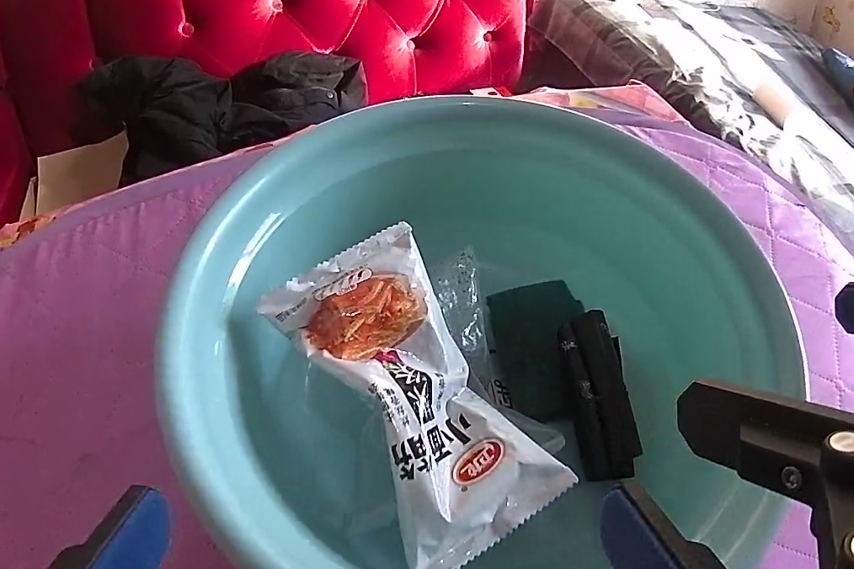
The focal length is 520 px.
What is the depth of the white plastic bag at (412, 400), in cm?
21.1
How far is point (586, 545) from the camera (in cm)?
21.7
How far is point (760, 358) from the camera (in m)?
0.182
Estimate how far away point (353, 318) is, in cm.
20.7
